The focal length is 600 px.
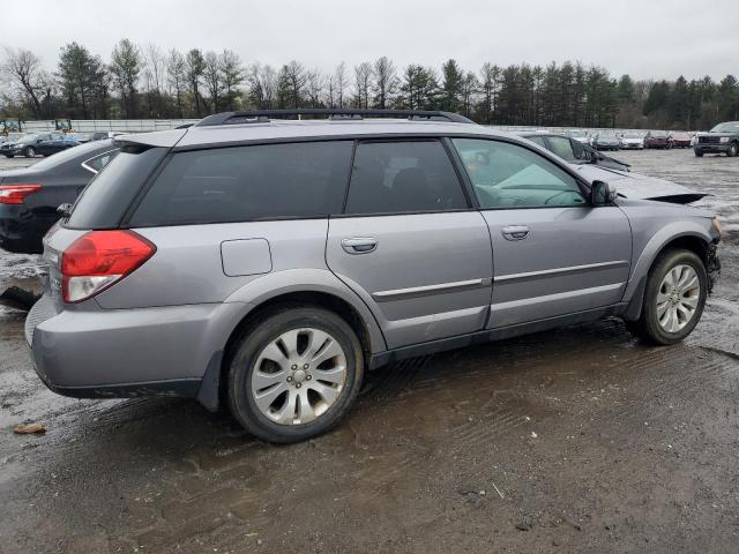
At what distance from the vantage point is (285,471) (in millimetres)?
2969

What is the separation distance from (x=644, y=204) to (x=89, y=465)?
398 cm

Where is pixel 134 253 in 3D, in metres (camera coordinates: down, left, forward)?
(-0.11, 1.08, 2.76)

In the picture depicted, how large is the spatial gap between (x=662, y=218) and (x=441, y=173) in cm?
186

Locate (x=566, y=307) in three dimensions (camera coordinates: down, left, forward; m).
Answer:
(0.21, -1.33, 4.03)

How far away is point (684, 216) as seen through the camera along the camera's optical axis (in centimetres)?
446

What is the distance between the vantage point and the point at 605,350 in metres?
4.52

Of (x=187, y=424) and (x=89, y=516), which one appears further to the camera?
(x=187, y=424)

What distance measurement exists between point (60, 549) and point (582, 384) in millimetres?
3061

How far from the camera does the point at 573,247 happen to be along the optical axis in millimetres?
3930

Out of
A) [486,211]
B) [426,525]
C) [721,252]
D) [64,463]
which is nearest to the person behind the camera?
[426,525]

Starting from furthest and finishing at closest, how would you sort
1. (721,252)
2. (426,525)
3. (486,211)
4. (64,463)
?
(721,252)
(486,211)
(64,463)
(426,525)

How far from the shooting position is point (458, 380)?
4.00 metres

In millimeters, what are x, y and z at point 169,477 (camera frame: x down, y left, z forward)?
(984, 984, 2934)

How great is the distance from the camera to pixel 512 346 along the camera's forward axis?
4590mm

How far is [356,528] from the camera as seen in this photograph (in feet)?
8.37

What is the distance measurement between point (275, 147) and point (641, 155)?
45124mm

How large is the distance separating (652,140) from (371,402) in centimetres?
5812

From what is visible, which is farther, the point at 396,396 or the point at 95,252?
the point at 396,396

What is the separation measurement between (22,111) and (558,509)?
91.2 m

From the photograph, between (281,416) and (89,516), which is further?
(281,416)

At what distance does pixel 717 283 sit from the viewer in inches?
258

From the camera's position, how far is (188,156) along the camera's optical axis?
9.93 feet
